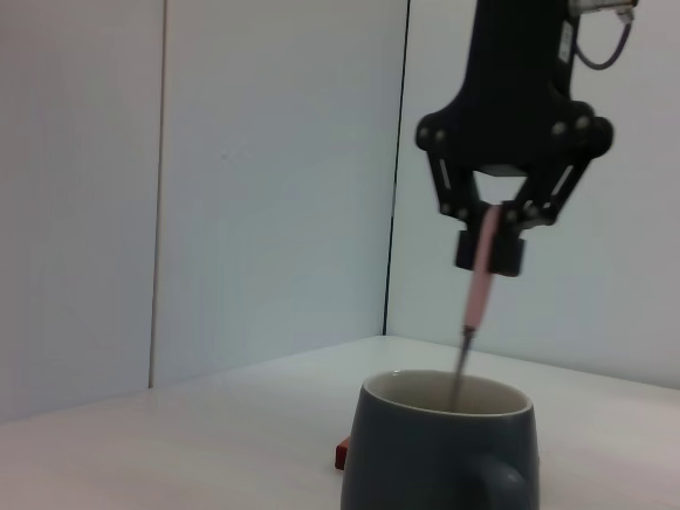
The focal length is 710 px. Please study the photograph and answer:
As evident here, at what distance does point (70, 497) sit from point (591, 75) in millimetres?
686

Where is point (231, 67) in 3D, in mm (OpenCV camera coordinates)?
(-102, -176, 667)

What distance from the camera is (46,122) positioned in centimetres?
51.7

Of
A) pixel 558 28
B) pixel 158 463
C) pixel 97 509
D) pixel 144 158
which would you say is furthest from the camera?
pixel 144 158

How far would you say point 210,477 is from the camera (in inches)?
17.36

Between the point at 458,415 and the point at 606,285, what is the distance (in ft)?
1.880

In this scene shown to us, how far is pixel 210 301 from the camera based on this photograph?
0.676 metres

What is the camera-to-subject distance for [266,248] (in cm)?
73.7

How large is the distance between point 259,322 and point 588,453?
0.345 m

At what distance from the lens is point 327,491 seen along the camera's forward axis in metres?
0.431

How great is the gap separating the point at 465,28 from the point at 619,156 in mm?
248

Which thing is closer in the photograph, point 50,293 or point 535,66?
point 535,66

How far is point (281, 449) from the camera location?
497 millimetres

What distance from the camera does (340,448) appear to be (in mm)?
456

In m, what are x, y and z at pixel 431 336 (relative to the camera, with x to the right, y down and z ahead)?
(0.119, 0.106, 0.930)

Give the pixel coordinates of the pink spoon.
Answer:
(481, 282)

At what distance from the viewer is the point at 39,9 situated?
504 mm

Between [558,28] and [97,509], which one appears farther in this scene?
[97,509]
